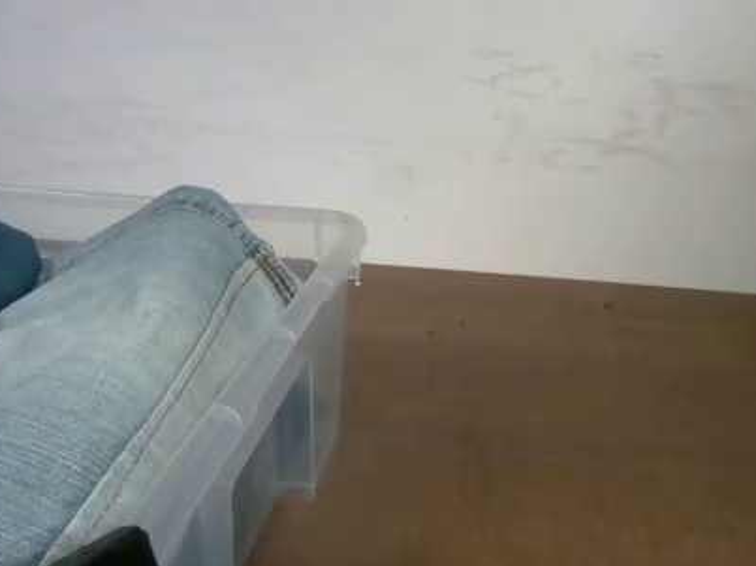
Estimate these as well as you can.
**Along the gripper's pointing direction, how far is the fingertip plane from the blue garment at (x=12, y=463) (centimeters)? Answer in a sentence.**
The forward distance from the fingertips along the tool axis to the blue garment at (x=12, y=463) is 7.7 centimeters.

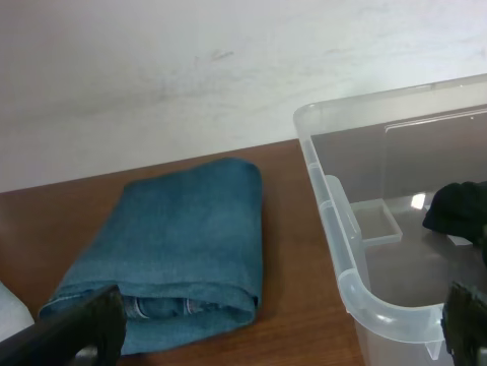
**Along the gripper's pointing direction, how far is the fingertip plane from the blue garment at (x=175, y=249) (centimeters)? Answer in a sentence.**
The forward distance from the fingertips along the tool axis to the blue garment at (x=175, y=249) is 18.6 centimeters.

